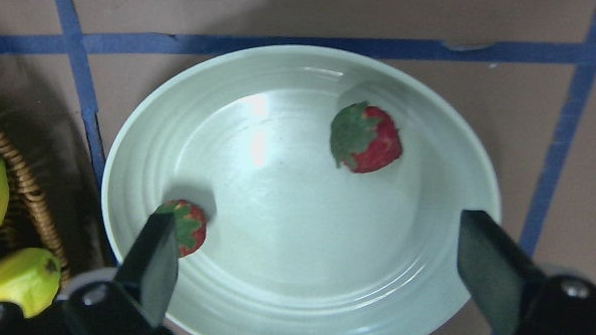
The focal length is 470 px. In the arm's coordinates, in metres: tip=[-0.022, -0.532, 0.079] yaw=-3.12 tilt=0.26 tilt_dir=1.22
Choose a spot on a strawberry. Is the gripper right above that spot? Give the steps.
Strawberry: pixel (365, 138)
Where the gripper would land: (323, 122)
Error right in the image ≈ 0.019 m
Error up in the image ≈ 0.003 m
Image right, in the arm's axes = (cos(yaw), sin(yaw)) = (cos(-3.12), sin(-3.12)) = (-1.000, -0.022)
Image up, in the arm's axes = (-sin(yaw), cos(yaw)) = (0.022, -1.000)
Move = error right * image right + error up * image up = 0.019 * (-1.000, -0.022) + 0.003 * (0.022, -1.000) = (-0.019, -0.003) m
New position = tip + move = (-0.022, -0.532) + (-0.019, -0.003) = (-0.041, -0.535) m
Length of the move = sqrt((-0.019)^2 + (-0.003)^2) = 0.019 m
Lined up (within 0.02 m)? 0.019 < 0.02, so yes
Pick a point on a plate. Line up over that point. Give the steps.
Plate: pixel (322, 256)
Where the gripper would land: (323, 122)
Error right in the image ≈ 0.000 m
Error up in the image ≈ -0.086 m
Image right, in the arm's axes = (cos(yaw), sin(yaw)) = (cos(-3.12), sin(-3.12)) = (-1.000, -0.022)
Image up, in the arm's axes = (-sin(yaw), cos(yaw)) = (0.022, -1.000)
Move = error right * image right + error up * image up = 0.000 * (-1.000, -0.022) + (-0.086) * (0.022, -1.000) = (-0.002, 0.086) m
New position = tip + move = (-0.022, -0.532) + (-0.002, 0.086) = (-0.024, -0.446) m
Length of the move = sqrt((-0.002)^2 + 0.086^2) = 0.086 m
Lined up already (within 0.02 m)? 0.086 >= 0.02, so no
